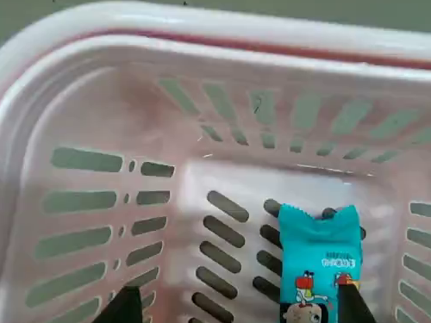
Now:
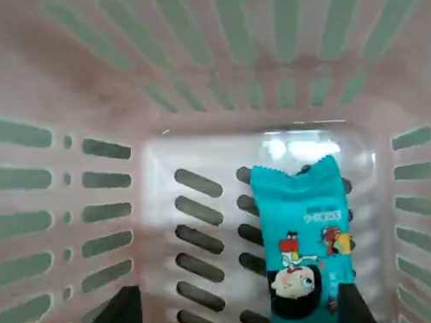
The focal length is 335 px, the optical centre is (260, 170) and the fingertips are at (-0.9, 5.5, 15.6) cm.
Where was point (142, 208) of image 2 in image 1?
[175, 220]
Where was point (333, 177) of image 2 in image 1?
[353, 226]
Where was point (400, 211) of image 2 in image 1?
[407, 269]
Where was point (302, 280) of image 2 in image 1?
[310, 315]
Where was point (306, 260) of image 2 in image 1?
[317, 298]
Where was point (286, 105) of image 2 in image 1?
[322, 155]
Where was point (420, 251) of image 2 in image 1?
[420, 310]
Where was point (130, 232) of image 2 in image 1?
[162, 243]
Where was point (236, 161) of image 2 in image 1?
[265, 192]
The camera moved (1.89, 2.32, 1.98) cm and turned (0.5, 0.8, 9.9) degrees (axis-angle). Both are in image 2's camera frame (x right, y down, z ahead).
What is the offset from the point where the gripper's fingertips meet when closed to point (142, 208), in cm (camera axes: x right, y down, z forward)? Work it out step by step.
In image 1: (175, 220)
Lens distortion: small
With the camera's turn undone = (175, 220) rotated by (-0.5, -0.8, -9.9) degrees = (180, 238)
Disparity in x = 180 − 142 = 38 px
Pixels from centre = 180 − 260 = -80 px
Depth = (focal length × move right − pixels from centre × move ahead) ÷ disparity = (335 × 1.89 − (-80) × 1.98) ÷ 38 = (633.15 − (-158.4)) ÷ 38 = 791.55 ÷ 38 = 20.8 cm
Right of the camera = (x − centre x) × depth ÷ focal length = (142 − 260) × 20.8 ÷ 335 = -7.3 cm
Down from the camera = (y − centre y) × depth ÷ focal length = (208 − 170) × 20.8 ÷ 335 = 2.4 cm
From the fingertips = (right, down, depth) − fingertips = (-7.3, 2.4, 20.8) − (-0.9, 5.5, 15.6) = (-6.4, -3.1, 5.2) cm
Would closing now pinch that exact spot? no
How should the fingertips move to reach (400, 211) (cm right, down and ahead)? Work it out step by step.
In image 1: (407, 269)
Lens distortion: small
With the camera's turn undone = (407, 269) rotated by (-0.5, -0.8, -9.9) degrees = (417, 245)
Disparity in y = 245 − 211 = 34 px
Pixels from centre = 245 − 170 = 75 px
Depth = (focal length × move down − pixels from centre × move ahead) ÷ disparity = (335 × 2.32 − 75 × 1.98) ÷ 34 = (777.2 − 148.5) ÷ 34 = 628.7 ÷ 34 = 18.5 cm
Right of the camera = (x − centre x) × depth ÷ focal length = (400 − 260) × 18.5 ÷ 335 = 7.7 cm
Down from the camera = (y − centre y) × depth ÷ focal length = (211 − 170) × 18.5 ÷ 335 = 2.3 cm
From the fingertips = (right, down, depth) − fingertips = (7.7, 2.3, 18.5) − (-0.9, 5.5, 15.6) = (8.6, -3.2, 2.9) cm
Would closing now pinch that exact spot? no
